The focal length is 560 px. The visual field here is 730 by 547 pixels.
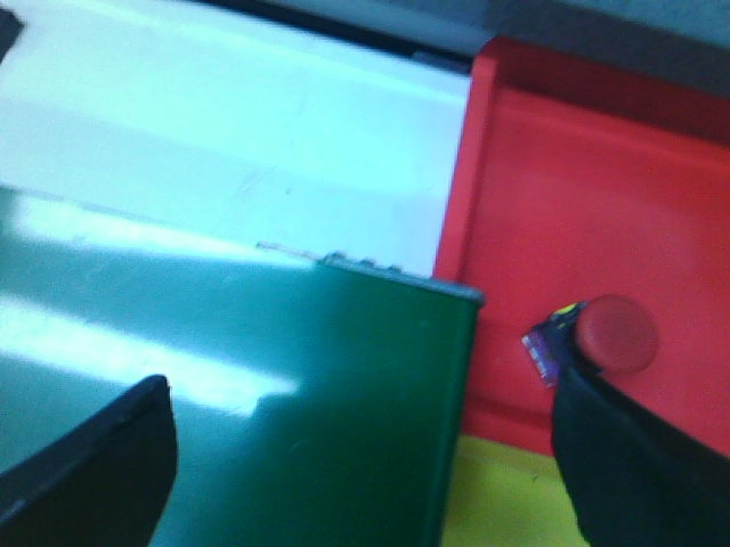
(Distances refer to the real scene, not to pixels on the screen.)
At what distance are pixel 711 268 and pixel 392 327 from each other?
0.23 metres

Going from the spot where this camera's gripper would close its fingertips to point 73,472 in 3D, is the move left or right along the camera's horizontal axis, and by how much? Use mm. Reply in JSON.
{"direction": "left", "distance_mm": 43}

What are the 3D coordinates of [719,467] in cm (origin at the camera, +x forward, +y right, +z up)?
(7.6, 4.8, -2.8)

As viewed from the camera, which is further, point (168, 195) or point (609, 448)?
point (168, 195)

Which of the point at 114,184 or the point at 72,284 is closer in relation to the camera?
the point at 72,284

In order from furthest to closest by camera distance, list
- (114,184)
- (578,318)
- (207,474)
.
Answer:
1. (114,184)
2. (578,318)
3. (207,474)

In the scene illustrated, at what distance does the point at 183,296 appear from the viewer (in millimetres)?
253

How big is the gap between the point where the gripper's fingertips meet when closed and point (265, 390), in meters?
0.14

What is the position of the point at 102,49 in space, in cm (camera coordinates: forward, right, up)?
(35.7, -16.3, 13.3)

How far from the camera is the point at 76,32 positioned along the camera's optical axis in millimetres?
358

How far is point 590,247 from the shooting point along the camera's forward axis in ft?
1.17

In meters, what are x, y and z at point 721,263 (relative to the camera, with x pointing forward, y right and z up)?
(0.362, 0.230, -0.002)

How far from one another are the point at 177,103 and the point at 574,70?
0.25m

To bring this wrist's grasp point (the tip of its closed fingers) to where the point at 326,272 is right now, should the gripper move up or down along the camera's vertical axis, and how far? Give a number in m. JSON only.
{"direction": "up", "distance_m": 0.026}

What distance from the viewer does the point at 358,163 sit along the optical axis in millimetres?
354

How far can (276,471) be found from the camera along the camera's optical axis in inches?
9.43

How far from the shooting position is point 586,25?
0.996 ft

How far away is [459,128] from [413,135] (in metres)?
0.03

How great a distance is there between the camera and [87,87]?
0.35 meters

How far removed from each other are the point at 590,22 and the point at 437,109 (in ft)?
0.34

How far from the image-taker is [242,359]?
0.817 ft

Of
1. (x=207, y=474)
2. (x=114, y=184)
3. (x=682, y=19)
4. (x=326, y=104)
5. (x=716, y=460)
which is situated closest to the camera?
(x=716, y=460)

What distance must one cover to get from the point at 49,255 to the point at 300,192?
0.14 metres

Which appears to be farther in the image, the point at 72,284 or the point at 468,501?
the point at 468,501

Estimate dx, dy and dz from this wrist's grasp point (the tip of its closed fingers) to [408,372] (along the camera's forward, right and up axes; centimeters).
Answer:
(13.9, 1.8, -1.9)

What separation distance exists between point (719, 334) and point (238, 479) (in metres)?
0.30

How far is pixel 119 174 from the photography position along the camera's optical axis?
0.34 meters
